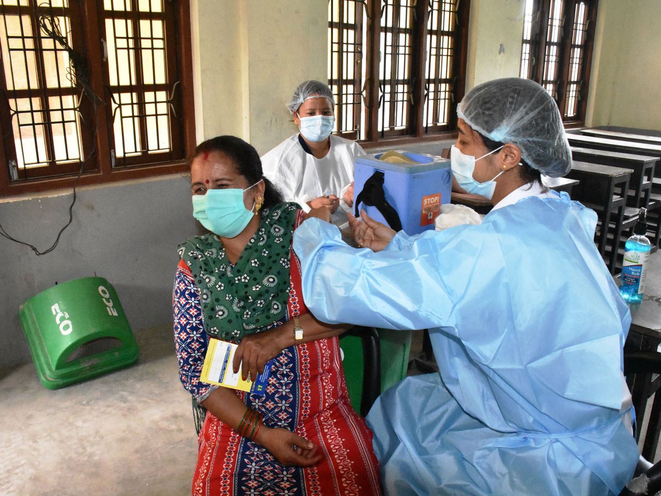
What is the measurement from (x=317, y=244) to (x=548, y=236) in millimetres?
549

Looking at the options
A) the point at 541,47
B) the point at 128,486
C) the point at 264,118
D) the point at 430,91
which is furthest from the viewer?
the point at 541,47

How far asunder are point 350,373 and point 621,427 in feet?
2.87

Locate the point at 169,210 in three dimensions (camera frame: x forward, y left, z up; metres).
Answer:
(3.48, 1.00, 0.24)

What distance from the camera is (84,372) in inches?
115

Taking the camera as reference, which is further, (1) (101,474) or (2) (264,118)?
(2) (264,118)

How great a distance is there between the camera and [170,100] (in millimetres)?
3505

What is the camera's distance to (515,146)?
142cm

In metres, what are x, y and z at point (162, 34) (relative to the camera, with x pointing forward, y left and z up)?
(3.38, 1.02, 1.29)

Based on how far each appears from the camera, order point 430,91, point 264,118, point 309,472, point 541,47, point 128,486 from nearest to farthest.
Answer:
point 309,472 < point 128,486 < point 264,118 < point 430,91 < point 541,47

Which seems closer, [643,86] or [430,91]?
[430,91]

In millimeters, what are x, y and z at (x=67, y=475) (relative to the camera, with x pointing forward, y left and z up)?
(2261, 1060, -919)

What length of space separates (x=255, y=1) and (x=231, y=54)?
36 centimetres

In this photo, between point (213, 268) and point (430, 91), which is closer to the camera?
point (213, 268)

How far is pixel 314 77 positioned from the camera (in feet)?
13.2

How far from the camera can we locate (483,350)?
1.26m

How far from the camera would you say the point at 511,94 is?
1.40 metres

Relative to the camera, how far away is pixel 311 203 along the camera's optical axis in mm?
2723

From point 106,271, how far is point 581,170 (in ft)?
11.9

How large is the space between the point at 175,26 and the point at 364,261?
2734mm

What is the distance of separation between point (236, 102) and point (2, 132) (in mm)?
1363

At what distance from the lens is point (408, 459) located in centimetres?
143

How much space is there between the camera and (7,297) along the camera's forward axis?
2.99 meters
